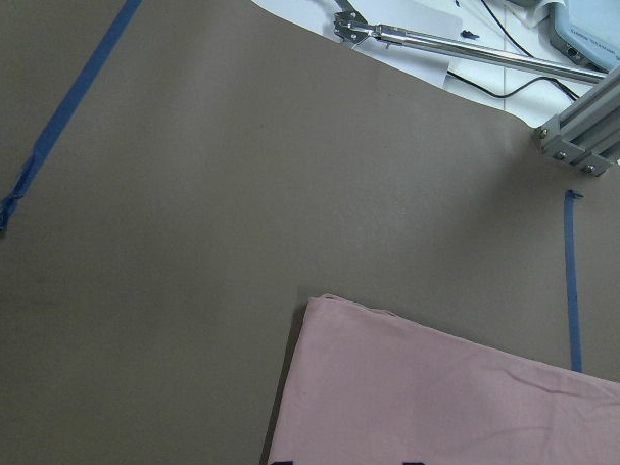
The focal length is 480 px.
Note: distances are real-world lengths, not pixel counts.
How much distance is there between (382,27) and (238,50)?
25.4 cm

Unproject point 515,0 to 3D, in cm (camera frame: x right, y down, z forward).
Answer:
(31.3, -35.4, 71.9)

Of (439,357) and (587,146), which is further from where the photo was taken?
(587,146)

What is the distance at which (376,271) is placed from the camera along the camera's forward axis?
0.334 metres

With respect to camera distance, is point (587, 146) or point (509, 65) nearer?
point (587, 146)

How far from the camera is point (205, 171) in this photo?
0.324 metres

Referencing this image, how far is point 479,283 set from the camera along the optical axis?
35.7 centimetres

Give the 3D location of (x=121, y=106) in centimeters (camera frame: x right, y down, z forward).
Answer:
(-12.8, -8.5, 32.4)

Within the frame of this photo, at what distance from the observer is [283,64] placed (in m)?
0.386

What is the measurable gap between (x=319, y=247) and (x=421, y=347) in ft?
0.316

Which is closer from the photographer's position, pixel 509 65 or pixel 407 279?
pixel 407 279

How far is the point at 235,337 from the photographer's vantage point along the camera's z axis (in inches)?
11.21

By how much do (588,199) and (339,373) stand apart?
0.302 metres

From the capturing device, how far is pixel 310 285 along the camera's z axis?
314 mm

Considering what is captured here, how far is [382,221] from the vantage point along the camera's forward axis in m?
0.353

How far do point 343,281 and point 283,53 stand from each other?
19.8cm

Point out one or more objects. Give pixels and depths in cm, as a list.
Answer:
- aluminium post [590,138]: 40.8 cm

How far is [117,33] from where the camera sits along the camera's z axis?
34.8 cm
